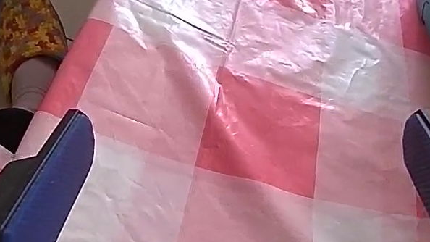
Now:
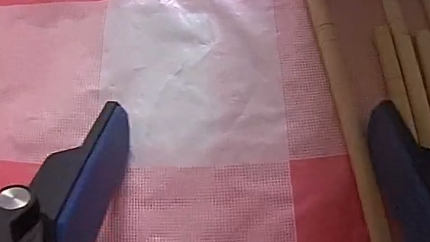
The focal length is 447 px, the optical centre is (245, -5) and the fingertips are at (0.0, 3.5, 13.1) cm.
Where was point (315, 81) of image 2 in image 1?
[423, 95]
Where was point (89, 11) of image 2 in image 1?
[315, 22]
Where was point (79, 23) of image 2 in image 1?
[309, 26]
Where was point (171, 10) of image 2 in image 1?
[358, 38]
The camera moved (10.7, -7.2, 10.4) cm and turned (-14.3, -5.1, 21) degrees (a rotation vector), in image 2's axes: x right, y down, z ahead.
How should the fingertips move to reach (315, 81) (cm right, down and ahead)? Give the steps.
Match in image 1: (423, 95)
Lens distortion: large, but it mostly cancels out here
Corrected for the turn = (423, 95) rotated by (14.3, 5.1, -21) degrees = (474, -94)
Shift in y = -94 - 81 = -175 px
Pixels from centre = -94 - (-5) = -89 px
Depth = (focal length × move down - pixels from centre × move ahead) / shift = (447 × (-7.2) - (-89) × 10.4) / (-175) = (-3218.4 - (-925.6)) / (-175) = -2292.8 / (-175) = 13.1 cm
Right of the camera = (x - centre x) × depth / focal length = (315 - 245) × 13.1 / 447 = 2.1 cm
Down from the camera = (y - centre y) × depth / focal length = (81 - (-5)) × 13.1 / 447 = 2.5 cm
Offset = (right, down, depth) - fingertips = (2.1, 2.5, 13.1) - (0.0, 3.5, 13.1) = (2.1, -1.0, 0.0) cm
Is that point where the fingertips would close? maybe
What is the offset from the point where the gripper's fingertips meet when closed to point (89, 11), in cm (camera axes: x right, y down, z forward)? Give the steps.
Match in image 1: (315, 22)
Lens distortion: small
Corrected for the turn = (315, 22) rotated by (14.3, 5.1, -21) degrees = (342, -125)
Shift in x = 342 - 89 = 253 px
Pixels from centre = 342 - 245 = 97 px
Depth = (focal length × move right - pixels from centre × move ahead) / shift = (447 × 10.7 - 97 × 10.4) / 253 = (4782.9 - 1008.8) / 253 = 3774.1 / 253 = 14.9 cm
Right of the camera ≈ -5.5 cm
Down from the camera ≈ 0.6 cm
Offset = (right, down, depth) - fingertips = (-5.5, 0.6, 14.9) - (0.0, 3.5, 13.1) = (-5.5, -2.9, 1.8) cm
Is that point where the fingertips would close? no
